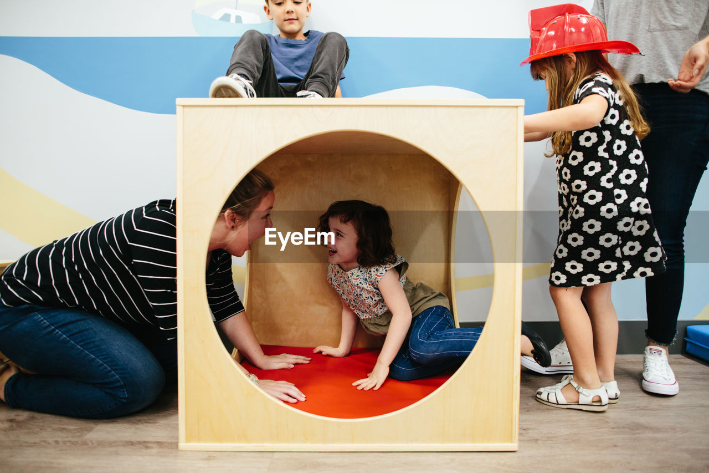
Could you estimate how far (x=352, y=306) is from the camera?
123 centimetres

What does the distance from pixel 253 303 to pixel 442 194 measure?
2.09ft

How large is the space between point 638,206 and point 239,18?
1209 millimetres

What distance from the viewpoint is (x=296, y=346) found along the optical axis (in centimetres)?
131

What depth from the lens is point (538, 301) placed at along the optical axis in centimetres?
147

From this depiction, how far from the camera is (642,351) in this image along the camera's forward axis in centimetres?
145

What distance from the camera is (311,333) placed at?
4.32 ft

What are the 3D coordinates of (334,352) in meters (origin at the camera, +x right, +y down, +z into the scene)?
(-0.06, 0.33, 1.25)

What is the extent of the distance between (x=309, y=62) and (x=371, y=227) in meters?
0.55

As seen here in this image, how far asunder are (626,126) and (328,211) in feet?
2.34

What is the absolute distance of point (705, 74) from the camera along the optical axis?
1.12 m

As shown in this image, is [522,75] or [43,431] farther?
[522,75]

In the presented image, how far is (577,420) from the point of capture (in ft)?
3.16

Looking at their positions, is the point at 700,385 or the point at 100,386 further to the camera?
the point at 700,385

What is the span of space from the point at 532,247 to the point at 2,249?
5.55 feet

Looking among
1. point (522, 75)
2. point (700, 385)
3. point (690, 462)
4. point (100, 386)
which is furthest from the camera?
point (522, 75)

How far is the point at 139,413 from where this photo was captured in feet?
3.25

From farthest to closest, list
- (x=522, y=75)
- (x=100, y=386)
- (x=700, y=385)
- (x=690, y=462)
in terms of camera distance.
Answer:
(x=522, y=75), (x=700, y=385), (x=100, y=386), (x=690, y=462)

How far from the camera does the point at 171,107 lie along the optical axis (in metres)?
1.38

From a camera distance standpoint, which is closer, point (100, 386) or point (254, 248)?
point (100, 386)

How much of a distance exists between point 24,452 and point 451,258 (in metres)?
1.05

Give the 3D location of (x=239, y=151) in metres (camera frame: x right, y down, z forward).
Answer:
(-0.20, -0.15, 0.79)

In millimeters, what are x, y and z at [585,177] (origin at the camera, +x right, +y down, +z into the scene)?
(511, -131, 985)
